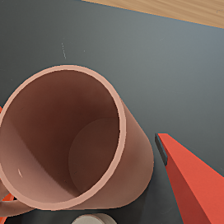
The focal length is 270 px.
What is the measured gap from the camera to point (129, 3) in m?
0.283

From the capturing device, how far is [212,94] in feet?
0.768

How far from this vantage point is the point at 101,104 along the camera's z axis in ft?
0.687

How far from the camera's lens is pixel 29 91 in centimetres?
16.4

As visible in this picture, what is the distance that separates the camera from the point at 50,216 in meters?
0.239

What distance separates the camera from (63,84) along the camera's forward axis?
17.3cm

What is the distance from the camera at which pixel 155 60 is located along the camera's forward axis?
256 mm
